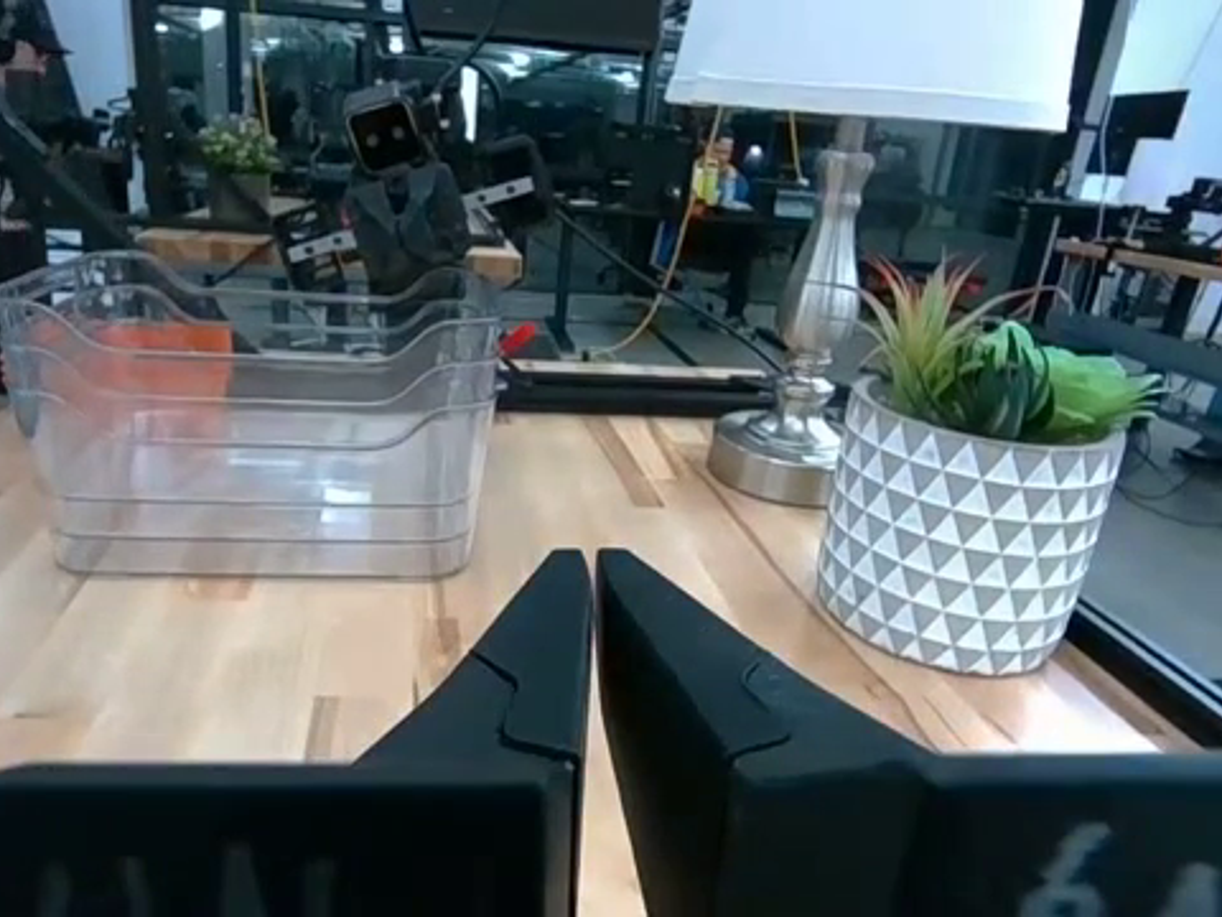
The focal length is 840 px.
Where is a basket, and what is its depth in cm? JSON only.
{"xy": [255, 421], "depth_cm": 42.5}
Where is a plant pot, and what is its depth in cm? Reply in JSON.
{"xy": [968, 513], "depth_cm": 39.3}
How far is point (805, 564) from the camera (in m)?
0.525
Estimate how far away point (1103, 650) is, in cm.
44.0
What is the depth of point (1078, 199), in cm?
382.6
